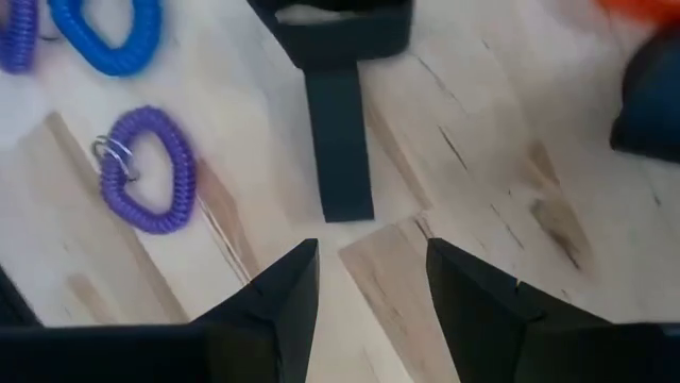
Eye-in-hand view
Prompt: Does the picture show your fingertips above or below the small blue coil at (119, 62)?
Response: below

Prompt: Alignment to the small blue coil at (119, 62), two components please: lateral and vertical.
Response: 104 millimeters to the left, then 56 millimeters up

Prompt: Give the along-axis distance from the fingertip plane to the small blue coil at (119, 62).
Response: 53 millimeters

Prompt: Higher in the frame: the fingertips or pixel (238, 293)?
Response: the fingertips

